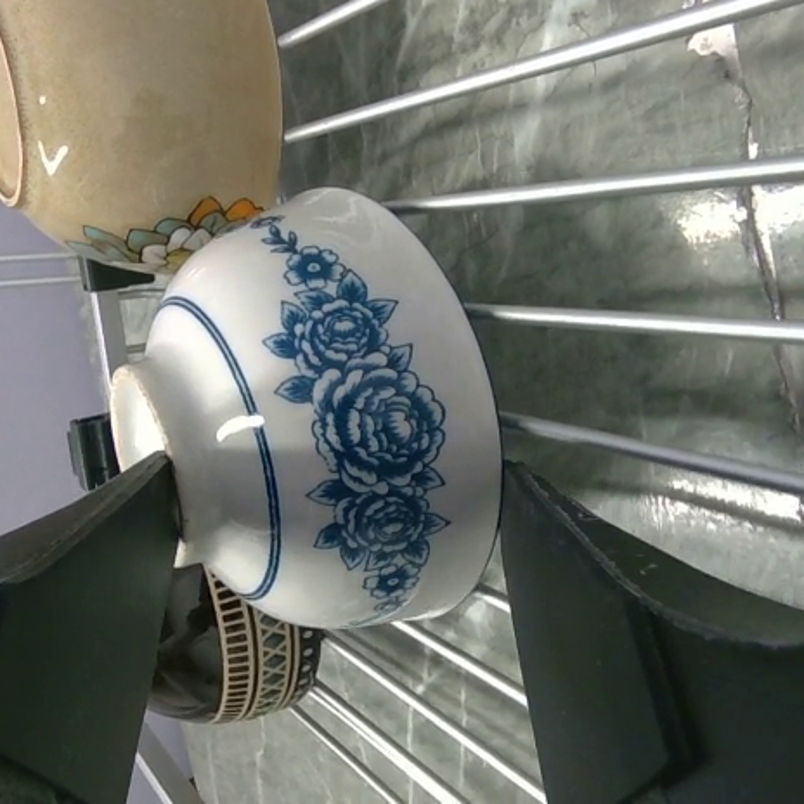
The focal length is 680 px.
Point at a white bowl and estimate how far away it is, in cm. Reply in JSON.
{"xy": [311, 380], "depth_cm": 13.2}
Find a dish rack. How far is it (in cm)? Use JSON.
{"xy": [110, 288], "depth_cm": 27.9}
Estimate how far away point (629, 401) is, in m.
0.172
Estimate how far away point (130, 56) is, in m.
0.169
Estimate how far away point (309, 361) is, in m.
0.133
